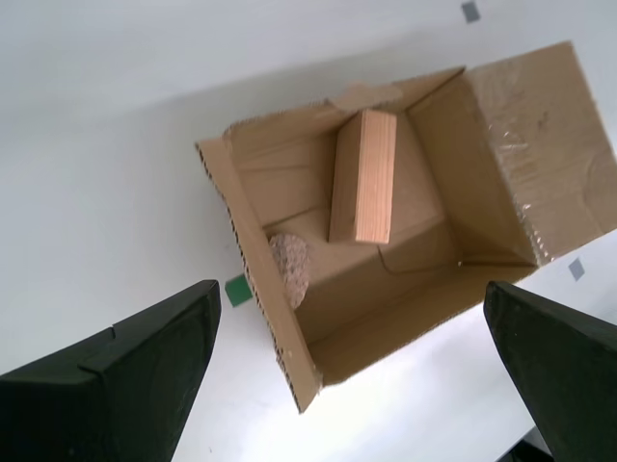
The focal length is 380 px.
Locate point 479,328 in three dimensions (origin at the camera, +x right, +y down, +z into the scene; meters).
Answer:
(0.199, 0.112, 0.458)

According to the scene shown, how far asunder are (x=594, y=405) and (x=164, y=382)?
0.082 meters

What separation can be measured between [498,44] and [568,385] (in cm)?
54.8

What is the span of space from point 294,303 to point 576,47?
56.3cm

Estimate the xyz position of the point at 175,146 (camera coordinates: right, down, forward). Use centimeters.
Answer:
(-13.2, -8.5, 35.5)

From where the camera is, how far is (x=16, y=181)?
0.311m

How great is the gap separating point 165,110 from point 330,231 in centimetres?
19.7

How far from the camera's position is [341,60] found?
0.420m

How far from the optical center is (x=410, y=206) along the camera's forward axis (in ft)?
1.407

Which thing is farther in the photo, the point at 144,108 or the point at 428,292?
the point at 428,292

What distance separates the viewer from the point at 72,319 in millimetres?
320

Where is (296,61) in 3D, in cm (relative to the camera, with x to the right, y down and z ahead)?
(-2.1, -18.8, 40.2)

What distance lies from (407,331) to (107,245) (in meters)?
0.271

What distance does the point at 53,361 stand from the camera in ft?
0.201

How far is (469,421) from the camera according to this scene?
44.6 centimetres

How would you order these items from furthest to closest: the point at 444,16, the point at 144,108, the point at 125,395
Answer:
the point at 444,16
the point at 144,108
the point at 125,395

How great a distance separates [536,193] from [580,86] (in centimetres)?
9.2

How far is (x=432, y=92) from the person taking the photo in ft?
1.272

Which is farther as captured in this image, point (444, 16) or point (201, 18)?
point (444, 16)

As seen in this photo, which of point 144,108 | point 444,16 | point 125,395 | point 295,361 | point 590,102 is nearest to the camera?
point 125,395

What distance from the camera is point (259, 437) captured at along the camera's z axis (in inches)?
14.33

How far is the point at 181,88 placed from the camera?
1.186ft

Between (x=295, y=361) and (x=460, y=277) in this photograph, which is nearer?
(x=295, y=361)
